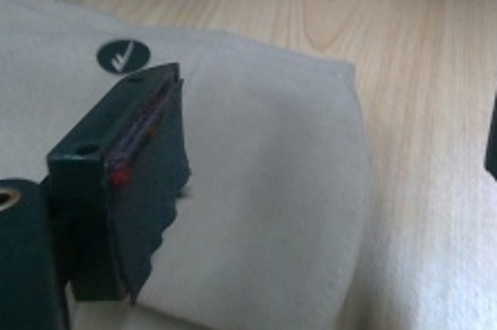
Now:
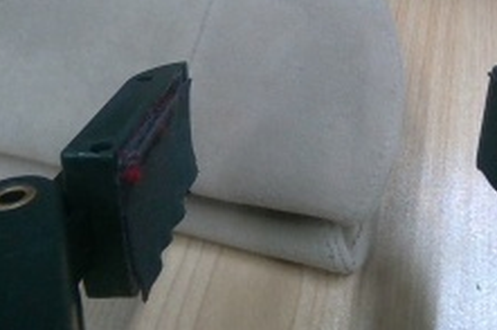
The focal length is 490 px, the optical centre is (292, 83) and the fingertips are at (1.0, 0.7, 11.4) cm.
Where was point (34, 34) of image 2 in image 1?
[2, 105]
